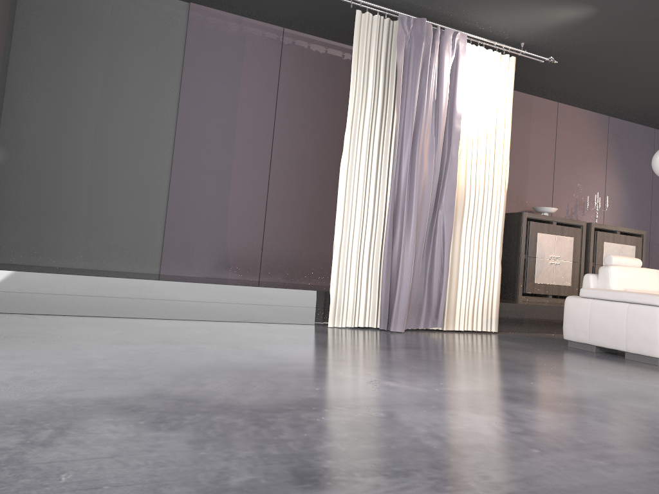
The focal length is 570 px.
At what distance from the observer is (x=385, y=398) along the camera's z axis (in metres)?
2.44

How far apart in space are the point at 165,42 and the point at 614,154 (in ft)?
20.8

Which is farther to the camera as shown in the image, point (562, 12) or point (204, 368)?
point (562, 12)

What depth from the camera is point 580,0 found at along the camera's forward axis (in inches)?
194

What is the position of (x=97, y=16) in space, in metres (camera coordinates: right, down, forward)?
(-2.16, -1.88, 5.30)

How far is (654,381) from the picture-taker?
3.54m

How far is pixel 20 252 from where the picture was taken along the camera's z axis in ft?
16.3

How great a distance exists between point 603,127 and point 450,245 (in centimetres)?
426

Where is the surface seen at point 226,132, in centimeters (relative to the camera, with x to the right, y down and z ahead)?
(-104, -88, 577)

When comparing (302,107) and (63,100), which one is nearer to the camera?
(63,100)

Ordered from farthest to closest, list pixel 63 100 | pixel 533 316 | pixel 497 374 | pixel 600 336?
1. pixel 533 316
2. pixel 63 100
3. pixel 600 336
4. pixel 497 374

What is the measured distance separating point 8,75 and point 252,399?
4.21 metres

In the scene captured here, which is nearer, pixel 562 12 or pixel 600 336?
pixel 600 336

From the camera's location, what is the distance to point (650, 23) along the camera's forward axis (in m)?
5.24

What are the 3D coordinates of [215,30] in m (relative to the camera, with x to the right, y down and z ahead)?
(-1.15, -1.90, 5.75)

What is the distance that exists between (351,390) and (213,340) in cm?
137

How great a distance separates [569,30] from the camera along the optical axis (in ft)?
18.1

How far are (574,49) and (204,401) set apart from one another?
17.9ft

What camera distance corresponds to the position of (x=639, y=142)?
27.7 ft

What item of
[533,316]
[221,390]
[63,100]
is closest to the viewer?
[221,390]

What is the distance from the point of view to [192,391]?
226 centimetres

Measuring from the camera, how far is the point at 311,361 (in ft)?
10.5

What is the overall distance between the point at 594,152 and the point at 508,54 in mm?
2955
